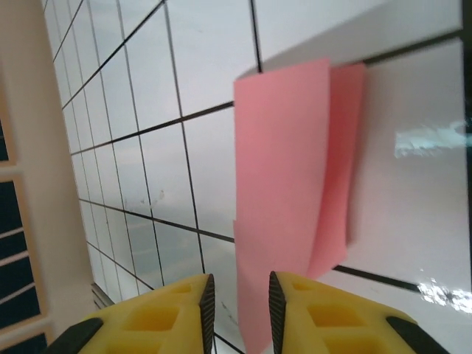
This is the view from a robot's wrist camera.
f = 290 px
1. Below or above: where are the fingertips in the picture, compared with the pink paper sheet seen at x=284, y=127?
below
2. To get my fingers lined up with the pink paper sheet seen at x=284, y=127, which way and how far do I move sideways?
right by 25 millimeters
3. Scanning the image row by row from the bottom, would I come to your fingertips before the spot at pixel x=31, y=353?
no
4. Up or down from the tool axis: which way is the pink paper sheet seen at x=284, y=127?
up
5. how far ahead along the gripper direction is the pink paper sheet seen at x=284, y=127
approximately 91 millimeters
